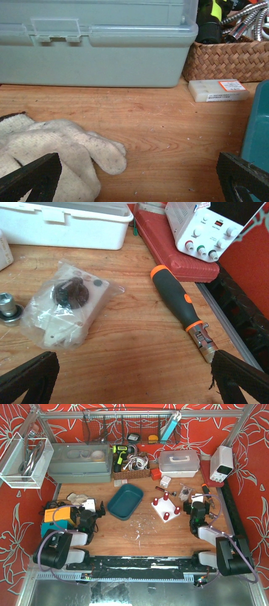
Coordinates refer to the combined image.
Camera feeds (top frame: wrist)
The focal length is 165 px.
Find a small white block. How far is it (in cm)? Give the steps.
Pixel: (216, 90)
Edge pixels: (189, 91), (246, 89)
Size in pixels = sqrt((246 - 189)**2 + (91 - 89)**2) = 57 px
Actual size ~ 10.2 cm
Depth = focal length * actual size / size in pixels = 165 * 10.2 / 57 = 29.5 cm
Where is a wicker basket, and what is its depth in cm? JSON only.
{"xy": [222, 59], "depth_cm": 29.9}
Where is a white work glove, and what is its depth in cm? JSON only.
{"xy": [54, 147], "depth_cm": 17.4}
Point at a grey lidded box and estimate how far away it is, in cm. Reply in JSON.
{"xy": [96, 50], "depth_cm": 26.8}
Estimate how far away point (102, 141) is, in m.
0.197
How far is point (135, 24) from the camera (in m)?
0.247
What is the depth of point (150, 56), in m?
0.272
